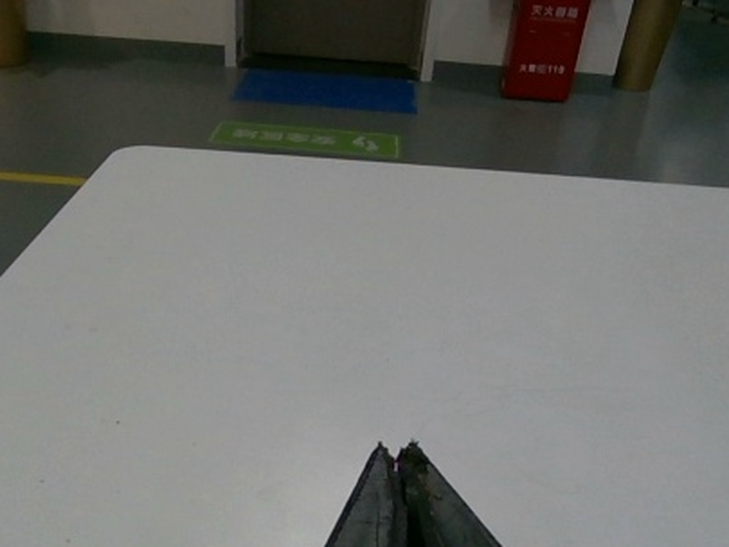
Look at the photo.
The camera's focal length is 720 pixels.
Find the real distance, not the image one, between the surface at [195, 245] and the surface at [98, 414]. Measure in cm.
Just about 21.3 centimeters.

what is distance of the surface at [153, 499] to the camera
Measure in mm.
Estimated at 314 millimeters.

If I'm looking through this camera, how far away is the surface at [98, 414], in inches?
Its depth is about 14.4 inches.

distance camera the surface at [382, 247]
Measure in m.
0.571 meters, roughly.

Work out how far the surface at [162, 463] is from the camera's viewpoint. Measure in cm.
33.5 centimeters.

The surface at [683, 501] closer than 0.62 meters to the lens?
yes

